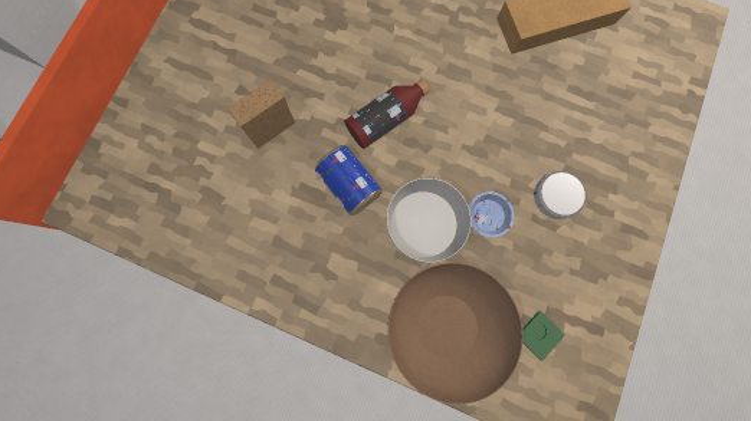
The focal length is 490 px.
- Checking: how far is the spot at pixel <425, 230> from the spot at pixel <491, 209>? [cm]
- Roughly 13 centimetres.
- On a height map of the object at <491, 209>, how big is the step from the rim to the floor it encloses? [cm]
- Roughly 2 centimetres.
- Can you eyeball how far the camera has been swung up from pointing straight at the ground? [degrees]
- Roughly 8°.
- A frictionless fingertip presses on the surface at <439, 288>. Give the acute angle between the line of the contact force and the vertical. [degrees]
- Roughly 33°.
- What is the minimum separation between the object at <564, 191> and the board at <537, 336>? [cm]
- Roughly 17 centimetres.
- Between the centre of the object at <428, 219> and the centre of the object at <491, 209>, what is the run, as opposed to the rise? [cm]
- Roughly 12 centimetres.
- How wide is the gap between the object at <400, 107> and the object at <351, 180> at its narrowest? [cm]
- Roughly 2 centimetres.
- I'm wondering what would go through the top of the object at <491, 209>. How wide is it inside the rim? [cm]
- Roughly 7 centimetres.
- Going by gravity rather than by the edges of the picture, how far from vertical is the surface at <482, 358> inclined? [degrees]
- Roughly 53°.
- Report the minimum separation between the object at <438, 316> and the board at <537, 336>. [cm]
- Roughly 4 centimetres.
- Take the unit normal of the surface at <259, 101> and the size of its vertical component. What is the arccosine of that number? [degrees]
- Roughly 1°.
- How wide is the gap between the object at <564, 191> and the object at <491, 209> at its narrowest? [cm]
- Roughly 5 centimetres.
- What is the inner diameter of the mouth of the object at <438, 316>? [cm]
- Roughly 21 centimetres.
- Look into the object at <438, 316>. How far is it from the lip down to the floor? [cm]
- Roughly 8 centimetres.
